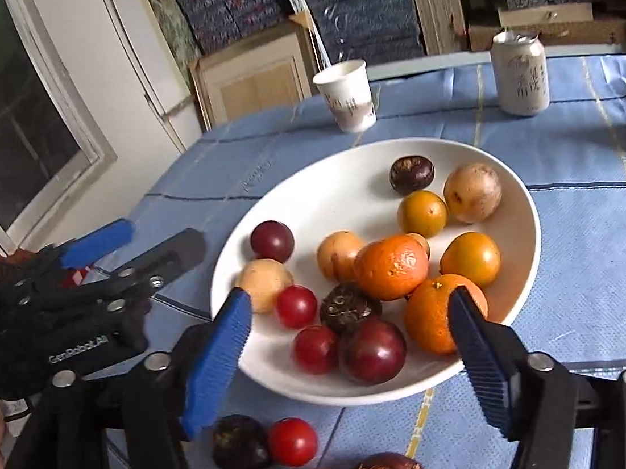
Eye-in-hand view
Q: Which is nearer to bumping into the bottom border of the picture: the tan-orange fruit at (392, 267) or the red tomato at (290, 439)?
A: the red tomato
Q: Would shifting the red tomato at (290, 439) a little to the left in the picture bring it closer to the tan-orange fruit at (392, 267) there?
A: no
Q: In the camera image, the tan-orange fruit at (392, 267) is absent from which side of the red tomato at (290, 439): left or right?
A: left
